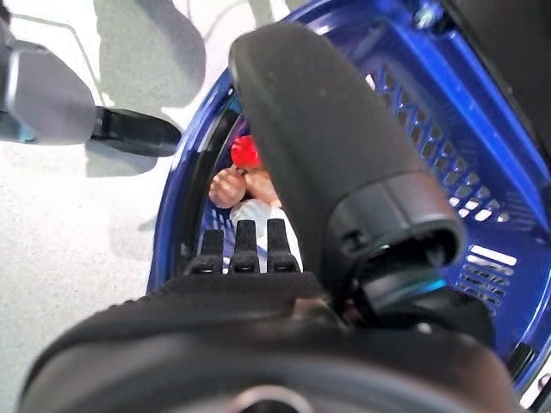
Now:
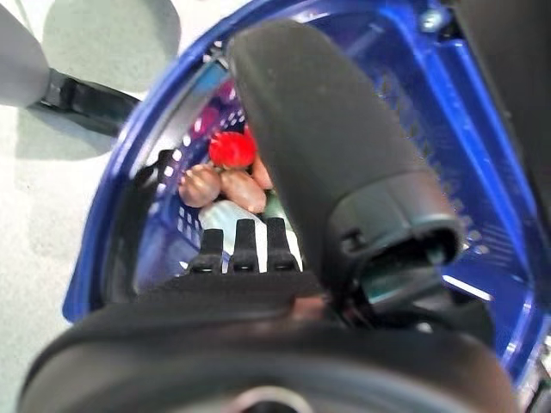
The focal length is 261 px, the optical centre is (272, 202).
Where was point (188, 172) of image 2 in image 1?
[215, 177]
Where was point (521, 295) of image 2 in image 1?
[545, 257]
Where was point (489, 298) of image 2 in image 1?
[516, 262]
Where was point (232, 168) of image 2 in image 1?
[254, 168]
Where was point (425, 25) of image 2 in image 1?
[419, 23]
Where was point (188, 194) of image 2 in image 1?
[217, 198]
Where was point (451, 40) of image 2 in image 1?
[446, 31]
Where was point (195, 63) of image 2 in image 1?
[220, 97]
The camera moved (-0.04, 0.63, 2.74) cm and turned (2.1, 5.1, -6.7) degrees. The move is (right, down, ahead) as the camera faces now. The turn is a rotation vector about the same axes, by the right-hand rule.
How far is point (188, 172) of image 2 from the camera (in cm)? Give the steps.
Match in image 1: (215, 177)
Lens distortion: small
Corrected for the turn = (215, 177) rotated by (-2.1, -5.1, 6.7) degrees = (193, 178)
Shift in y = 178 - 172 = 6 px, too small to triangulate
Depth by eye: about 34.9 cm
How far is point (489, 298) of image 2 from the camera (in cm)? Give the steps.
Match in image 1: (516, 262)
Lens distortion: small
Corrected for the turn = (516, 262) rotated by (-2.1, -5.1, 6.7) degrees = (470, 293)
Shift in x = 470 - 489 = -19 px
Pixels from centre = 470 - 272 = 198 px
Depth = (focal length * move right - pixels from centre * move ahead) / shift = (261 * (-0.04) - 198 * 2.74) / (-19) = (-10.44 - 542.52) / (-19) = -552.96 / (-19) = 29.1 cm
